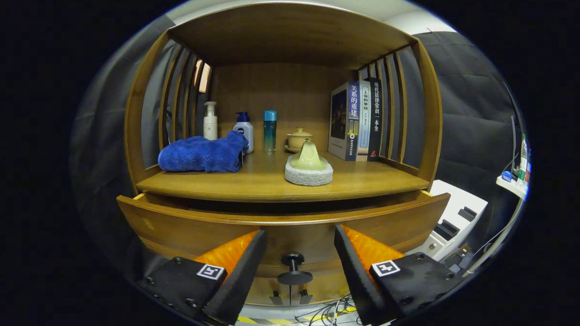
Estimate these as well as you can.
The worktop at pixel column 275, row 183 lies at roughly twenty-one centimetres from the camera.
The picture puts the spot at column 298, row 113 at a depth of forty-seven centimetres.
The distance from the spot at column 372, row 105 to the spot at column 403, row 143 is thirteen centimetres.
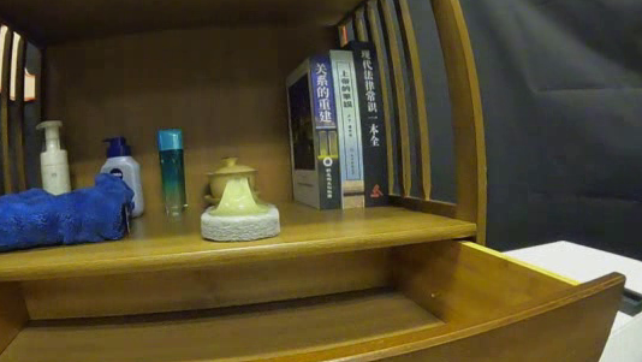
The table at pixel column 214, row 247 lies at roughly twenty-nine centimetres from the camera.
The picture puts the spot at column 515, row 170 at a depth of one hundred twelve centimetres.
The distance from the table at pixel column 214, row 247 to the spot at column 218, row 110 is thirty-seven centimetres.
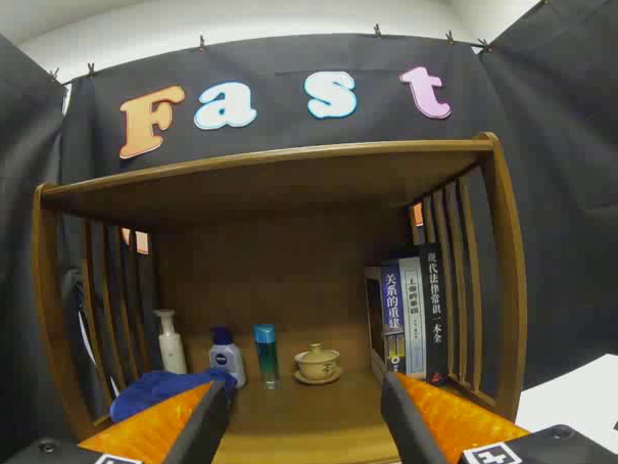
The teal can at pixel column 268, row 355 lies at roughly fifty-two centimetres from the camera.
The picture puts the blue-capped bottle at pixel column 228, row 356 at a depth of fifty-one centimetres.
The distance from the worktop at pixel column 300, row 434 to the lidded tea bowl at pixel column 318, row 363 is seventeen centimetres.
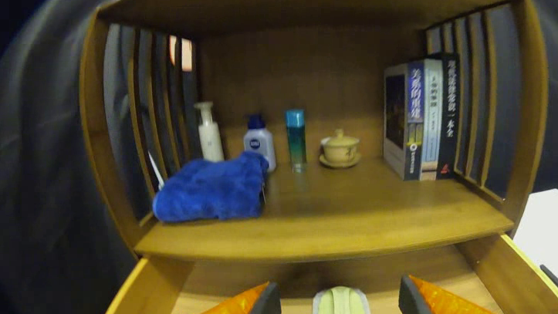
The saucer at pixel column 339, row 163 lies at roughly forty-seven centimetres from the camera.
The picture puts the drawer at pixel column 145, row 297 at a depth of twenty-four centimetres.
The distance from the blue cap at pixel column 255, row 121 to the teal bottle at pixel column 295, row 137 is eight centimetres.
